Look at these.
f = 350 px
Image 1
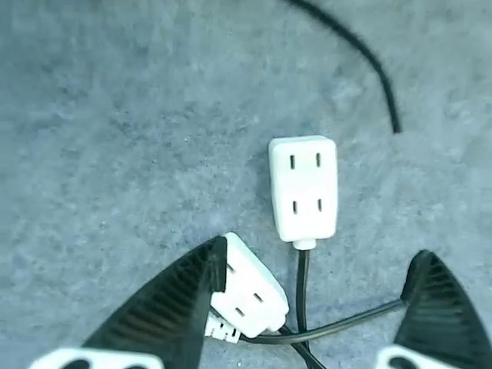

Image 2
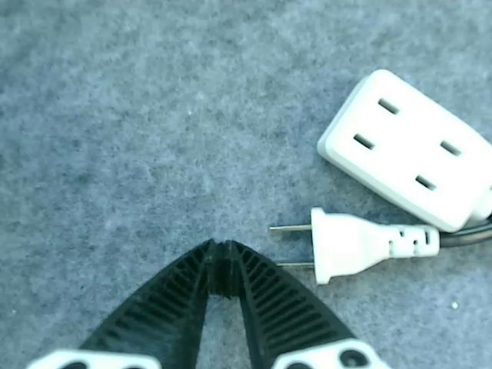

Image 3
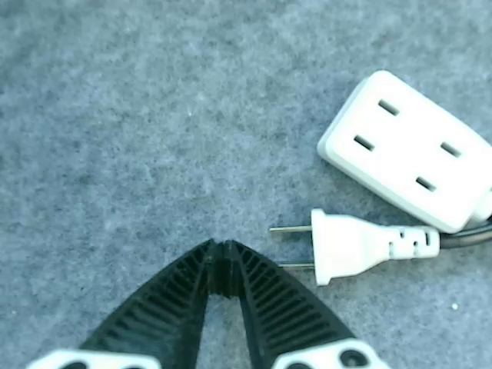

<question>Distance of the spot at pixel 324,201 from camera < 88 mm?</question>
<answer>no</answer>
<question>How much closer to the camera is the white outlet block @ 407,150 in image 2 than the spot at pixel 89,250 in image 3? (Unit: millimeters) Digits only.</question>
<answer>23</answer>
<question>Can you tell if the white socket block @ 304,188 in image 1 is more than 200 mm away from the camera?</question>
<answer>no</answer>
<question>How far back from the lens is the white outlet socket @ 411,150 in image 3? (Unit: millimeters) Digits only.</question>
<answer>101</answer>
